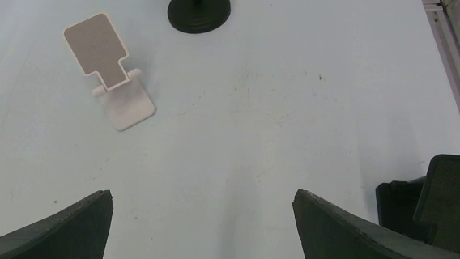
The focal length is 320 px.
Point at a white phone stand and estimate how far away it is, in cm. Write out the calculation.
Position in the image: (93, 40)
Edges: (85, 20), (136, 122)
Size in the image = sqrt((136 - 85)^2 + (122 - 20)^2) = 114 px
True size: about 14.7 cm
Depth = focal length * true size / size in the image = 320 * 14.7 / 114 = 41.3 cm
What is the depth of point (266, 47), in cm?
50.1
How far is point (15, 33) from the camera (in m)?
0.593
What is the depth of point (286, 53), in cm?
49.1
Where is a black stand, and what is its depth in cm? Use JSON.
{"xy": [199, 9], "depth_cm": 54.3}
